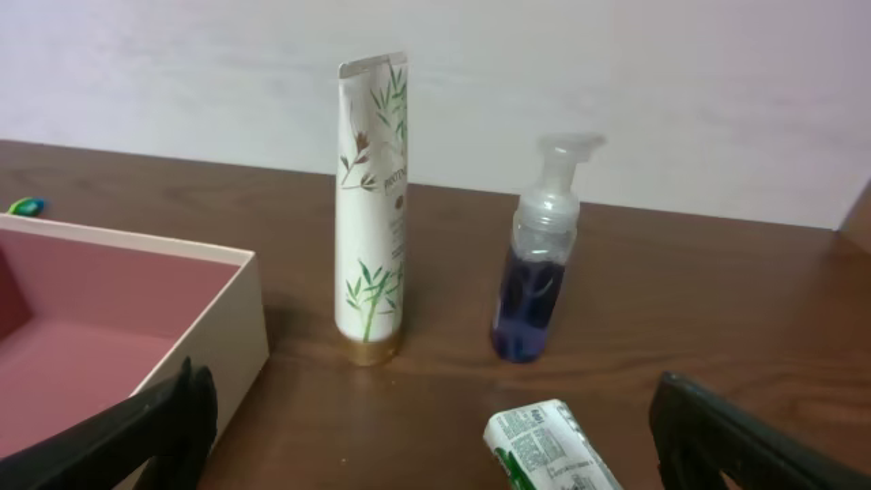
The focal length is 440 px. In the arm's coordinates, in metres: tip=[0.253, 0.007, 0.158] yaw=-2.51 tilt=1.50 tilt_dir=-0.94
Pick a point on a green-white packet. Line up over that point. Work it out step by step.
Green-white packet: pixel (551, 448)
Where the gripper would land: below the image
Error right in the image ≈ 0.072 m
Error up in the image ≈ 0.093 m
Image right, in the arm's axes = (cos(yaw), sin(yaw)) = (cos(-2.51), sin(-2.51)) = (-0.807, -0.590)
Image up, in the arm's axes = (-sin(yaw), cos(yaw)) = (0.590, -0.807)
Move = error right × image right + error up × image up = 0.072 × (-0.807, -0.590) + 0.093 × (0.590, -0.807) = (-0.003, -0.118) m
Goal = tip + move = (0.253, 0.007) + (-0.003, -0.118) = (0.250, -0.111) m
Distance to move = √((-0.003)² + (-0.118)²) = 0.118 m
Lined up before moving (within 0.02 m)? 0.118 ≥ 0.02, so no
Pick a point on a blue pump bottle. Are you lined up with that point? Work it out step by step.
Blue pump bottle: pixel (535, 259)
Where the gripper would land: below the image
Error right in the image ≈ 0.072 m
Error up in the image ≈ 0.189 m
Image right, in the arm's axes = (cos(yaw), sin(yaw)) = (cos(-2.51), sin(-2.51)) = (-0.807, -0.590)
Image up, in the arm's axes = (-sin(yaw), cos(yaw)) = (0.590, -0.807)
Move = error right × image right + error up × image up = 0.072 × (-0.807, -0.590) + 0.189 × (0.590, -0.807) = (0.053, -0.195) m
Goal = tip + move = (0.253, 0.007) + (0.053, -0.195) = (0.306, -0.188) m
Distance to move = √(0.053² + (-0.195)²) = 0.202 m
Lined up (within 0.02 m)? 0.202 ≥ 0.02, so no
